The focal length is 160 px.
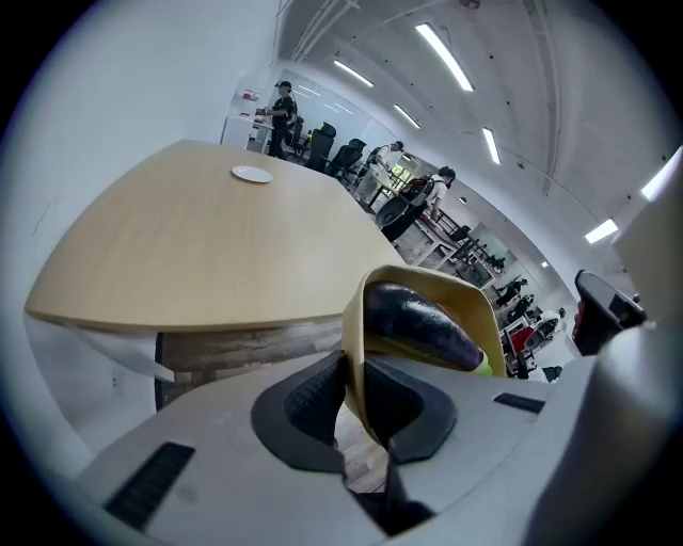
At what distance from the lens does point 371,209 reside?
3.54m

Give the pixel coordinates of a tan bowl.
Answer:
[426, 278]

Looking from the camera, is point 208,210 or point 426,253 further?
point 426,253

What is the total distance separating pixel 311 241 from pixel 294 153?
4.75 metres

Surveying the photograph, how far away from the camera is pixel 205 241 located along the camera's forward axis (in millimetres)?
245

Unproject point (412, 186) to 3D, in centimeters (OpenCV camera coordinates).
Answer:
(85.0, -108.0, 177.0)

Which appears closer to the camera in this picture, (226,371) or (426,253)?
(226,371)

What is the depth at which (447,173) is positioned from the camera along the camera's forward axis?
1.68 metres

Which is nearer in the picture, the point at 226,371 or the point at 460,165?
the point at 226,371

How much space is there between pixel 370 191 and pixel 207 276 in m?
3.89

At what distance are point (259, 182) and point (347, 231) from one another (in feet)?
1.18

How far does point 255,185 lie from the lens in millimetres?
464

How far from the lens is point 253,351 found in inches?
29.70

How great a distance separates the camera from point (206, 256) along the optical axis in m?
0.23

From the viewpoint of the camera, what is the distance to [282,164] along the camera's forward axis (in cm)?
74.3

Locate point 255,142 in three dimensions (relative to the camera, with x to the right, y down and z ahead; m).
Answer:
(-2.440, -3.629, 3.407)

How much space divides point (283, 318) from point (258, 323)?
3.8cm

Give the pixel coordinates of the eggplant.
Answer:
(418,323)

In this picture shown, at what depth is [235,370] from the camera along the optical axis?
2.117 feet
